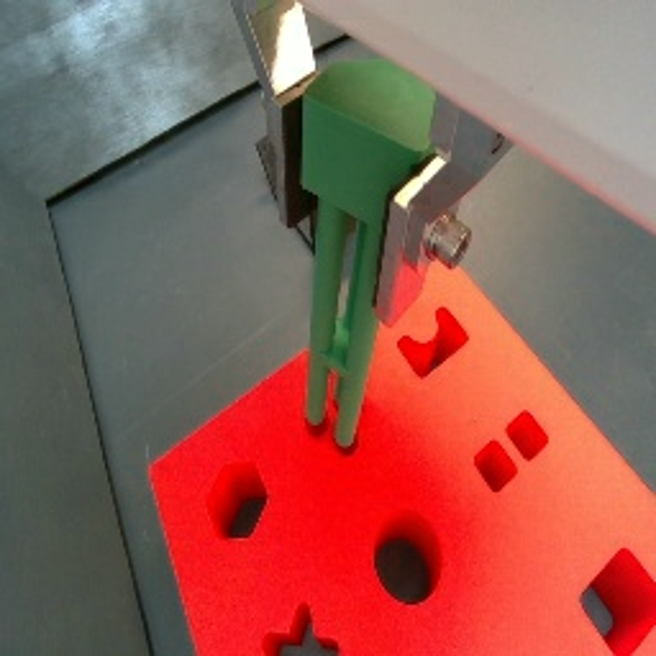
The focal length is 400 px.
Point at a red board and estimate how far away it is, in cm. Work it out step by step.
Position in the image: (470, 452)
Opposite edges: (160, 461), (621, 461)
Size in the image = 621 - 160 = 461 px
True size ≈ 26.3 cm
Depth = focal length · true size / size in the image = 400 · 26.3 / 461 = 22.8 cm
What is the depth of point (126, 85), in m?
0.446
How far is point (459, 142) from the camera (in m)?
0.094
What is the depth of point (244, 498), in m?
0.263
